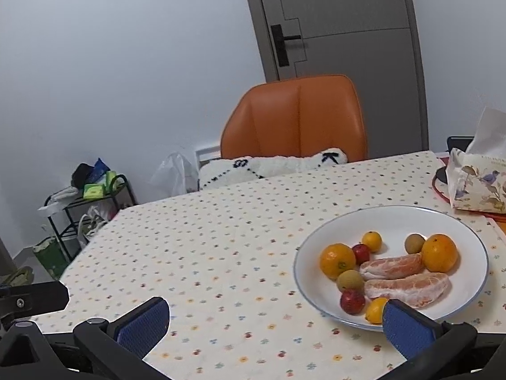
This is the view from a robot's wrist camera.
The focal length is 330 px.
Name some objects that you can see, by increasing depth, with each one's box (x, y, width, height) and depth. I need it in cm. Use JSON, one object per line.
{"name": "small yellow tomato", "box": [365, 297, 23, 28], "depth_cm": 28.9}
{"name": "peeled pomelo segment", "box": [365, 272, 86, 36], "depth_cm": 29.3}
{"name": "peeled pomelo segment", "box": [359, 254, 64, 26], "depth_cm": 33.2}
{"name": "green-brown round fruit", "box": [336, 270, 29, 23], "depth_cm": 33.3}
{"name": "green-brown round fruit", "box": [404, 234, 21, 20], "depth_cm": 36.0}
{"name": "small yellow tomato", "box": [361, 231, 22, 22], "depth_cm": 38.6}
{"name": "white plate", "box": [293, 206, 196, 125], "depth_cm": 40.5}
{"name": "brown leather chair", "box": [221, 75, 146, 87], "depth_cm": 95.9}
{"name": "black metal rack", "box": [44, 174, 93, 87], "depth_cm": 193.8}

